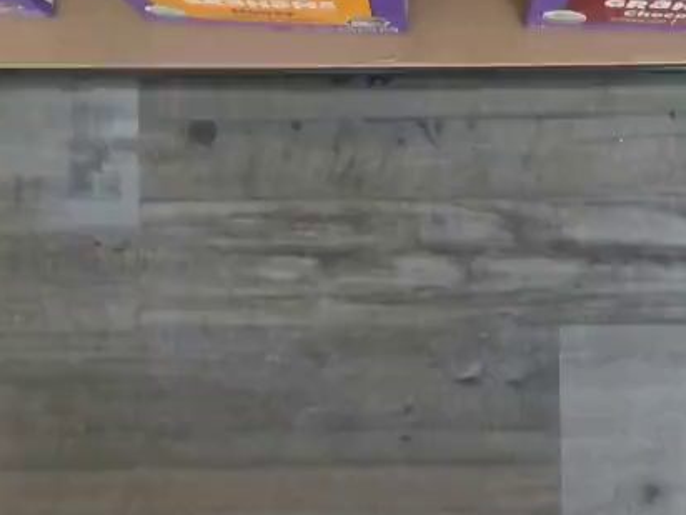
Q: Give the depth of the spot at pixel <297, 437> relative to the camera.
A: The spot at pixel <297, 437> sits about 0.588 meters away.
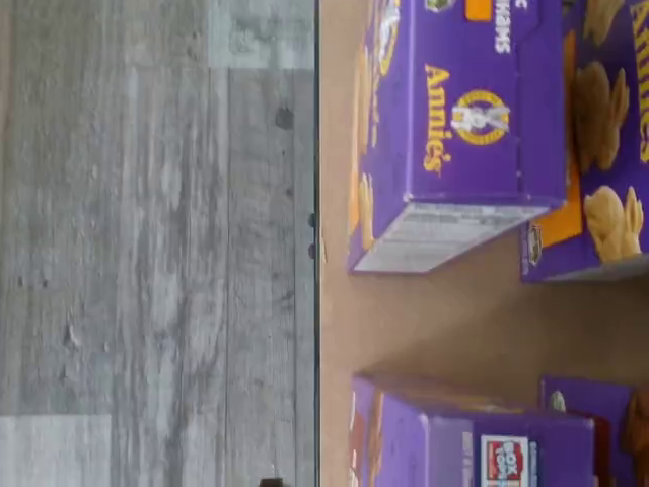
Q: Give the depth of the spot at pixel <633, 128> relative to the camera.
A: The spot at pixel <633, 128> sits about 0.251 meters away.
